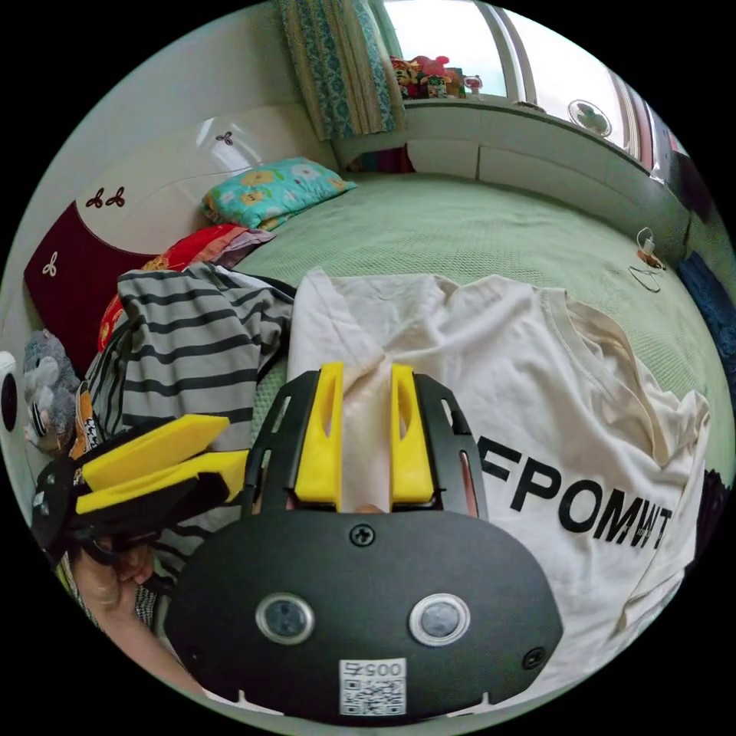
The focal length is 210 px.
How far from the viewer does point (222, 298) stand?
0.754ft

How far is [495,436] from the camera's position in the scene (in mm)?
174

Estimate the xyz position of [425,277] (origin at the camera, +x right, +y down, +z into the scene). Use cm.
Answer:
(7.5, -13.0, 27.1)

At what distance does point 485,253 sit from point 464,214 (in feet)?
0.90

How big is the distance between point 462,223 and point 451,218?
0.156 ft

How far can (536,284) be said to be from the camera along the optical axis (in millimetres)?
273

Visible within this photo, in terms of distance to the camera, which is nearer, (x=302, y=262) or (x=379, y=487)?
(x=379, y=487)

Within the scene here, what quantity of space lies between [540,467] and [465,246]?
1.294 ft

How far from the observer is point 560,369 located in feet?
0.61

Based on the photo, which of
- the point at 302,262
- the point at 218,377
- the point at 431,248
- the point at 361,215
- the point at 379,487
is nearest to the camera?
the point at 379,487

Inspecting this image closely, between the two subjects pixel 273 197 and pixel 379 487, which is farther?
pixel 273 197

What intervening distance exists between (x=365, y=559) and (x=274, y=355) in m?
0.26

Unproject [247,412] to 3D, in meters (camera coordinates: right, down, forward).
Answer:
(-0.129, 0.041, 0.200)

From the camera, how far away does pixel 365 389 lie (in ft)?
0.71

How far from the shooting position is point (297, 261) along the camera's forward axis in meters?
0.43

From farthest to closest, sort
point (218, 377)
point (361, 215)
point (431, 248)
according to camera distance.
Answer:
point (361, 215)
point (431, 248)
point (218, 377)

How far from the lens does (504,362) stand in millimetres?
207

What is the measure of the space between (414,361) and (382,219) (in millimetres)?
498

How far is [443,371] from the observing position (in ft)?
0.69

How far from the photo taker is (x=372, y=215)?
543 millimetres

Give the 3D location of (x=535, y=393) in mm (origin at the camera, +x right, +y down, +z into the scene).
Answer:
(171, 22, 182)

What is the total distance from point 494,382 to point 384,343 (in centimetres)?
12.7

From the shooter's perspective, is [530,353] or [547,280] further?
[547,280]
